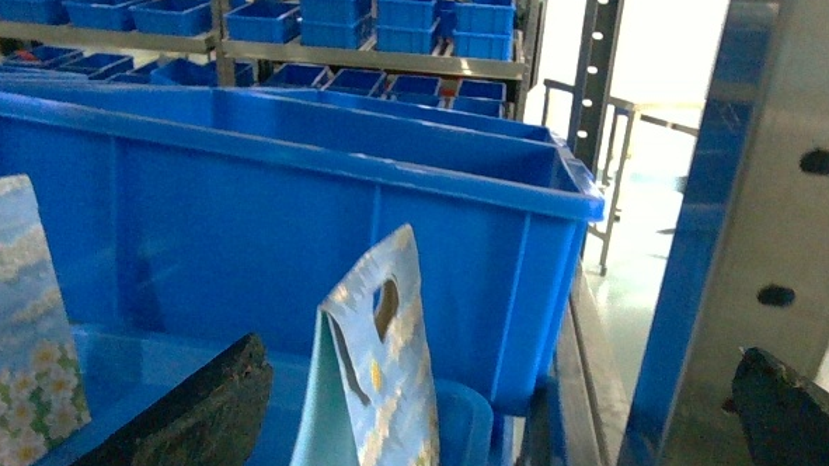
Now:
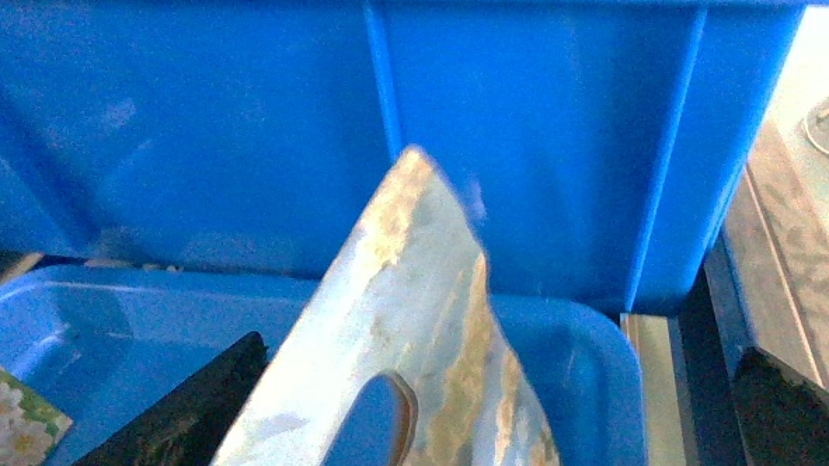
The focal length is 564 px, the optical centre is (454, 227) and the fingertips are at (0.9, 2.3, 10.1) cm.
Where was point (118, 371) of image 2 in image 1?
[117, 405]
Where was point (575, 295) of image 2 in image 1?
[460, 384]
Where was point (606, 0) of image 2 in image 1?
[486, 203]
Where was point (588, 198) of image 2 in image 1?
[473, 317]
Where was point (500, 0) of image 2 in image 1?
[440, 196]
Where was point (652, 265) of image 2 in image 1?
[506, 367]
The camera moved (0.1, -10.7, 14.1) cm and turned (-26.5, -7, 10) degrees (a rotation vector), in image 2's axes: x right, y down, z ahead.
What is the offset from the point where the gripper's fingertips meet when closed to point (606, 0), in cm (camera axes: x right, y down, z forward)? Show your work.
Same point in image 1: (486, 203)
Lens distortion: small
Without the rotation = (486, 203) rotated by (26.5, 7, -10) degrees = (536, -100)
Shift in y = -100 - 0 = -100 px
Pixels from centre = -100 - 227 = -327 px
Depth = (focal length × move down - pixels from centre × move ahead) / shift = (564 × (-10.7) - (-327) × 14.1) / (-100) = (-6034.8 - (-4610.7)) / (-100) = -1424.1 / (-100) = 14.2 cm
Right of the camera = (x - centre x) × depth / focal length = (606 - 454) × 14.2 / 564 = 3.8 cm
Down from the camera = (y - centre y) × depth / focal length = (0 - 227) × 14.2 / 564 = -5.7 cm
Offset = (right, down, depth) - fingertips = (3.8, -5.7, 14.2) - (0.9, 2.3, 10.1) = (2.9, -8.0, 4.1) cm
If I closed now, would that point be between the fingertips? no
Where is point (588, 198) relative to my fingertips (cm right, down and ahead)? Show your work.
Same point in image 1: (473, 317)
Lens distortion: small
Without the rotation = (473, 317) rotated by (26.5, 7, -10) degrees = (538, 39)
Shift in y = 39 - 198 = -159 px
Pixels from centre = 39 - 227 = -188 px
Depth = (focal length × move down - pixels from centre × move ahead) / shift = (564 × (-10.7) - (-188) × 14.1) / (-159) = (-6034.8 - (-2650.8)) / (-159) = -3384 / (-159) = 21.3 cm
Right of the camera = (x - centre x) × depth / focal length = (588 - 454) × 21.3 / 564 = 5.1 cm
Down from the camera = (y - centre y) × depth / focal length = (198 - 227) × 21.3 / 564 = -1.1 cm
Offset = (right, down, depth) - fingertips = (5.1, -1.1, 21.3) - (0.9, 2.3, 10.1) = (4.2, -3.4, 11.2) cm
If I closed now, would that point be between the fingertips? no
